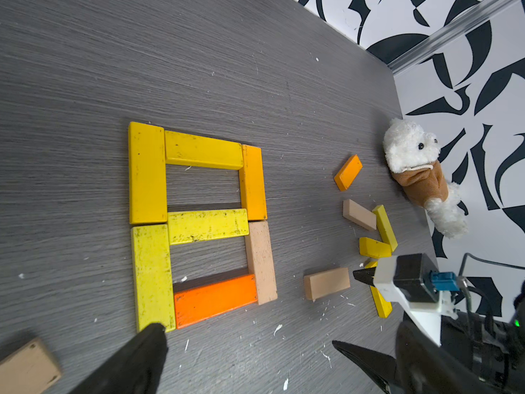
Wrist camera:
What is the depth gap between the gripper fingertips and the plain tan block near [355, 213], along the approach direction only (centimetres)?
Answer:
Approximately 31.8 centimetres
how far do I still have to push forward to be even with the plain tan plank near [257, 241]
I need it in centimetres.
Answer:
Approximately 17.6 centimetres
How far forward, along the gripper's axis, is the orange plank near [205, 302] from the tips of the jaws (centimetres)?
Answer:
Approximately 10.6 centimetres
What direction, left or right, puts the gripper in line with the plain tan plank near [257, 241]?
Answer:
Left
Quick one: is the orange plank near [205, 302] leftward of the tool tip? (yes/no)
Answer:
Yes
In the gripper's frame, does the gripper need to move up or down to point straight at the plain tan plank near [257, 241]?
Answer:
Down
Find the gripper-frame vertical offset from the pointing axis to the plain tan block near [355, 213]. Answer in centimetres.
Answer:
Down: 12.4 centimetres
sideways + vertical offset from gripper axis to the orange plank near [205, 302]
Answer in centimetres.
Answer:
Left: 6.7 centimetres, down: 9.9 centimetres
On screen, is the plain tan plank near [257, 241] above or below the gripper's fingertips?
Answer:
Above
